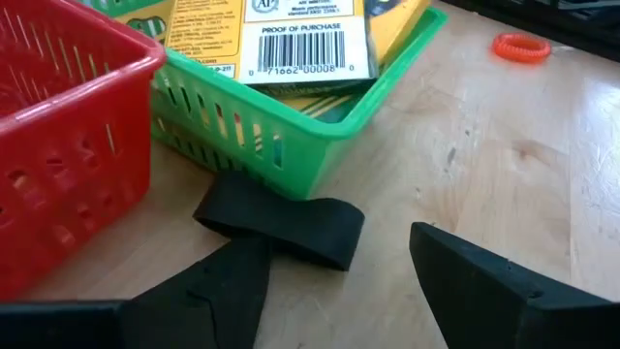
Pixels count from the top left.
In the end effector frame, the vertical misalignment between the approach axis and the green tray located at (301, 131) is 40 mm up.
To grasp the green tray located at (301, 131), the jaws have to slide left.
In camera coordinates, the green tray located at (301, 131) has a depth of 74 mm.
